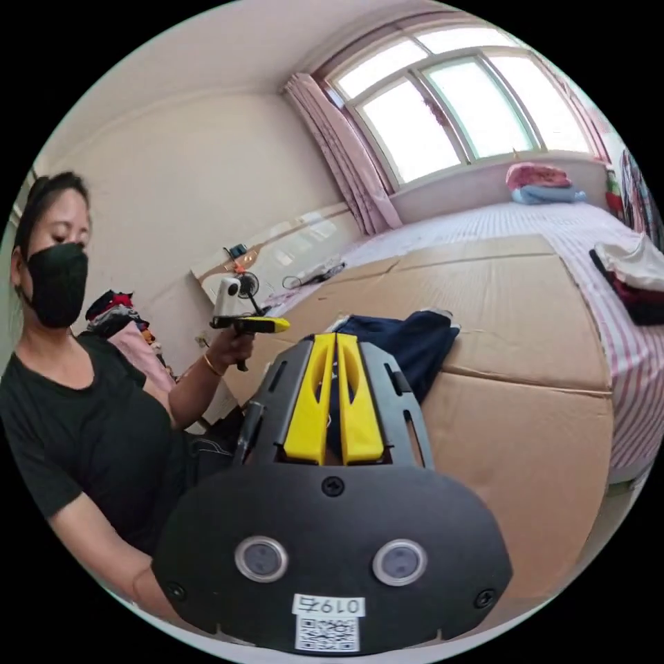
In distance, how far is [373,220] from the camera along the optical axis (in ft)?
7.95

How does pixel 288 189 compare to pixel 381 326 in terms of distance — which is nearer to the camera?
pixel 381 326

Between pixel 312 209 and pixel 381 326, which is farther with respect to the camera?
pixel 312 209

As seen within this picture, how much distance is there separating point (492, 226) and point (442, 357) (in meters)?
1.22

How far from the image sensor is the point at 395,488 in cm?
4.3

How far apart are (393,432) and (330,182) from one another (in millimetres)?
3222

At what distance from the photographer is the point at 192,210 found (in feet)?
4.50

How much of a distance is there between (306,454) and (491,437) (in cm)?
26.6

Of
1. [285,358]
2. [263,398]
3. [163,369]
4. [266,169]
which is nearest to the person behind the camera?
[263,398]

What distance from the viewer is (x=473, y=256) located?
608 mm

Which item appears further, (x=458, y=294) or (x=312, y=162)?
(x=312, y=162)

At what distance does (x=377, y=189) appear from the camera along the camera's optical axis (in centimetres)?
212.0

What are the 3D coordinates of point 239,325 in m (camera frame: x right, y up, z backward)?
(-0.192, 0.023, -0.369)

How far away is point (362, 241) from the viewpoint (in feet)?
7.88

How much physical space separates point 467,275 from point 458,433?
519 millimetres

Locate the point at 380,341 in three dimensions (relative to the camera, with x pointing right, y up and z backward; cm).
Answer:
(9.5, -0.9, -38.3)

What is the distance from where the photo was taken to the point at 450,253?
73.4 cm

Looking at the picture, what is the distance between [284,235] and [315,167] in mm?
1341

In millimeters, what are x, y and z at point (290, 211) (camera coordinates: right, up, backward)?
(-515, 1505, -2021)

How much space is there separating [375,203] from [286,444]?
9.467ft

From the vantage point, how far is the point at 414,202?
203.1 cm

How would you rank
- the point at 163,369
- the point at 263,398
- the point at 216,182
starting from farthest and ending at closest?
the point at 216,182 > the point at 163,369 > the point at 263,398

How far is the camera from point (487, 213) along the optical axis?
1.18 m
